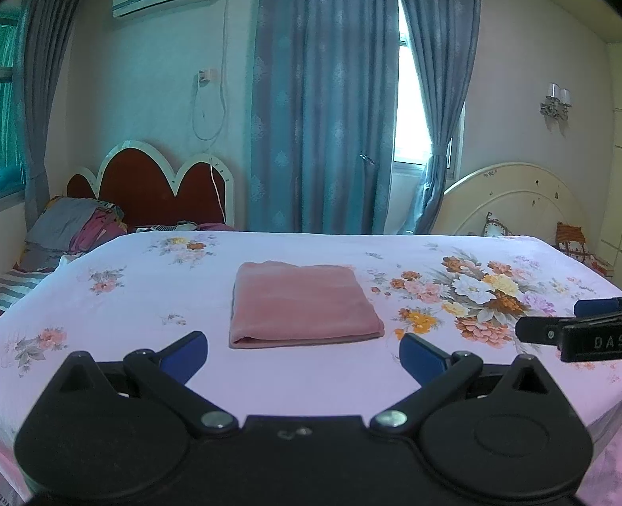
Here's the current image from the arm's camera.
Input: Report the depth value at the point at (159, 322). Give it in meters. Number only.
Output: 0.457
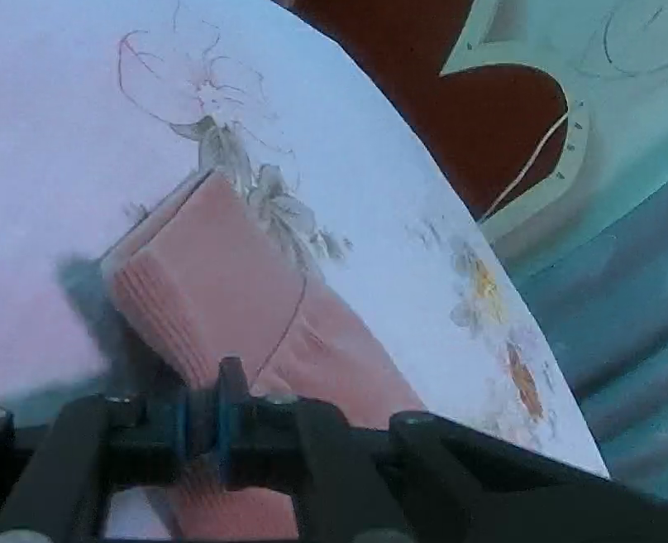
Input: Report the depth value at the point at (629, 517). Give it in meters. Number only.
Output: 0.069
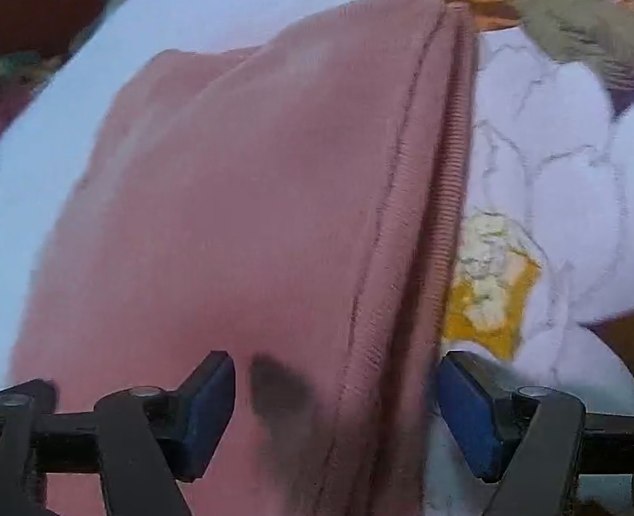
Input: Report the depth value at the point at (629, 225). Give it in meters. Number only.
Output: 0.129
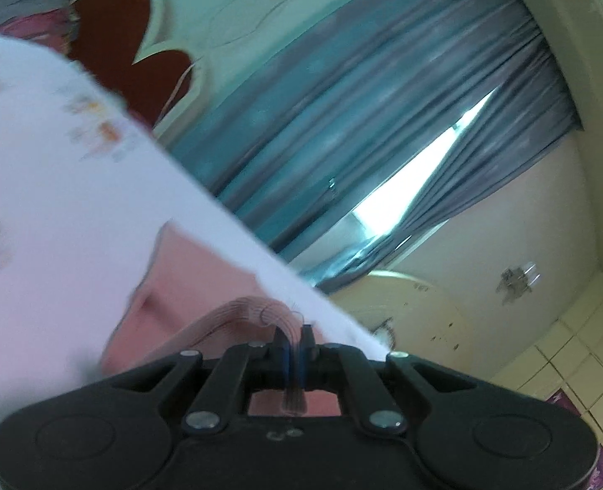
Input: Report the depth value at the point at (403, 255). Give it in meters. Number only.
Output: 1.828
